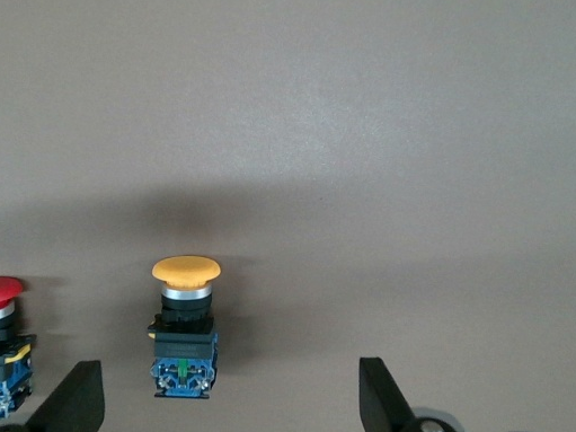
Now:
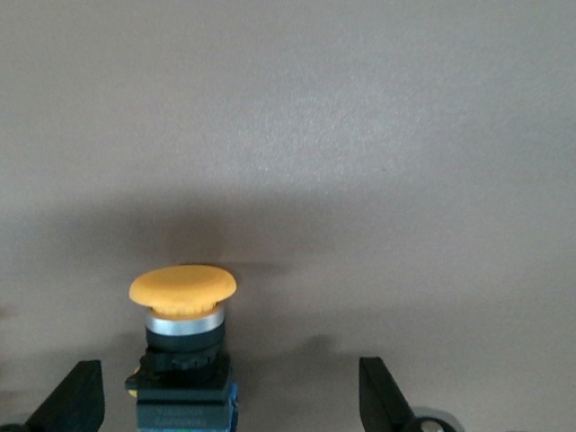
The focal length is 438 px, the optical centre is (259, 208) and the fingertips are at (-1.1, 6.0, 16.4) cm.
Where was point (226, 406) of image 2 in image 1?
[210, 345]
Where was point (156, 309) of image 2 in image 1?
[168, 283]
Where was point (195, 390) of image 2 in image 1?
[191, 334]
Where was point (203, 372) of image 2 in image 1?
[197, 324]
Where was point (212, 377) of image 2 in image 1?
[202, 327]
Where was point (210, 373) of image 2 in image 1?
[201, 325]
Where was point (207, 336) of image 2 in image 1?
[201, 301]
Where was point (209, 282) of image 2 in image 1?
[203, 267]
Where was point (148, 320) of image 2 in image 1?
[163, 289]
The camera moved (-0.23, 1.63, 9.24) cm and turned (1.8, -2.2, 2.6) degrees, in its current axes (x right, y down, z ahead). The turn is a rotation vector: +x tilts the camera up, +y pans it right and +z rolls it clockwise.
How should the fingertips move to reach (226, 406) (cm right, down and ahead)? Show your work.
In image 1: (210, 345)
Lens distortion: small
Corrected for the turn = (210, 345) rotated by (-1.8, 2.2, -2.6) degrees = (233, 362)
Shift in y = 362 - 406 = -44 px
Pixels from centre = 362 - 208 = 154 px
Depth = (focal length * move down - pixels from centre * move ahead) / shift = (438 * 1.63 - 154 * 9.24) / (-44) = (713.94 - 1422.96) / (-44) = -709.02 / (-44) = 16.1 cm
Right of the camera = (x - centre x) * depth / focal length = (226 - 259) * 16.1 / 438 = -1.2 cm
Down from the camera = (y - centre y) * depth / focal length = (406 - 208) * 16.1 / 438 = 7.3 cm
From the fingertips = (right, down, depth) - fingertips = (-1.2, 7.3, 16.1) - (-1.1, 6.0, 16.4) = (-0.1, 1.3, -0.3) cm
Between the fingers? maybe
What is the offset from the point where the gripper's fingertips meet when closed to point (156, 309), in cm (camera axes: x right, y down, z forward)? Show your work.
In image 1: (168, 283)
Lens distortion: small
Corrected for the turn = (168, 283) rotated by (-1.8, 2.2, -2.6) degrees = (189, 300)
Shift in x = 189 - 156 = 33 px
Pixels from centre = 189 - 259 = -70 px
Depth = (focal length * move right - pixels from centre * move ahead) / shift = (438 * (-0.23) - (-70) * 9.24) / 33 = (-100.74 - (-646.8)) / 33 = 546.06 / 33 = 16.5 cm
Right of the camera = (x - centre x) * depth / focal length = (156 - 259) * 16.5 / 438 = -3.9 cm
Down from the camera = (y - centre y) * depth / focal length = (309 - 208) * 16.5 / 438 = 3.8 cm
From the fingertips = (right, down, depth) - fingertips = (-3.9, 3.8, 16.5) - (-1.1, 6.0, 16.4) = (-2.8, -2.2, 0.1) cm
Between the fingers? no
